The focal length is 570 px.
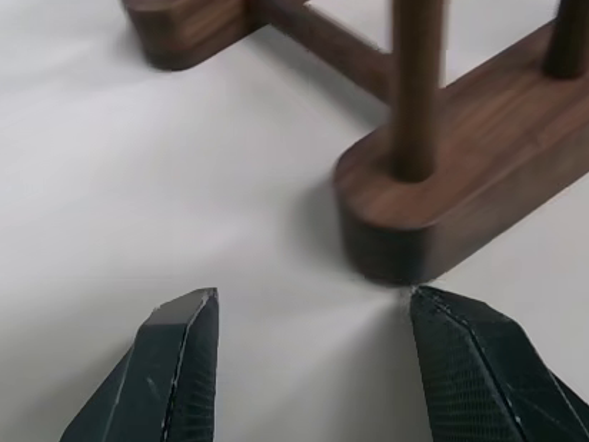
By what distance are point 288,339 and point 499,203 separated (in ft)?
0.158

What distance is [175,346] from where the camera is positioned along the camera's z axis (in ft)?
0.258

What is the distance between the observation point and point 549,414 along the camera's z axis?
6.5 cm

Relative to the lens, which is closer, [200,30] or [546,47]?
[546,47]

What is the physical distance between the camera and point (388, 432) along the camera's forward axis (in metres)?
0.094

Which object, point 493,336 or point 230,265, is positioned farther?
point 230,265

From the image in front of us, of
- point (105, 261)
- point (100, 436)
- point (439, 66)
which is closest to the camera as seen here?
point (100, 436)

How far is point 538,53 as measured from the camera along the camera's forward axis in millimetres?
124

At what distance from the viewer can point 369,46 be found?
0.477 ft

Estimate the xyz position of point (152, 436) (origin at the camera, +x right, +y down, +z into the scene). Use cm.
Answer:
(-1.6, 2.4, 6.1)

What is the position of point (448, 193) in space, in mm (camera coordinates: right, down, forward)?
(27, -5, 103)

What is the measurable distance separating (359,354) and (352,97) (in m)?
0.074

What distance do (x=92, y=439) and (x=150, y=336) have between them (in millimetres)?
21

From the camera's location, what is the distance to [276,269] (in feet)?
0.393

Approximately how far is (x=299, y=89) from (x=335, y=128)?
0.068ft

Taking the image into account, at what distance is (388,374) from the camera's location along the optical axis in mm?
102

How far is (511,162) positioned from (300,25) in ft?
0.263

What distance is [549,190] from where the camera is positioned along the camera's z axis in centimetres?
12.1

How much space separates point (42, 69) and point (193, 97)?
5.8cm

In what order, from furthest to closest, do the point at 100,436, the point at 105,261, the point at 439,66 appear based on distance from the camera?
the point at 105,261 → the point at 439,66 → the point at 100,436

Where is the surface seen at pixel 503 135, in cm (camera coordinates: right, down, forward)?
(4.0, -1.6, 11.1)

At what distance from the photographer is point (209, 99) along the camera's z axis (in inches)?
6.40
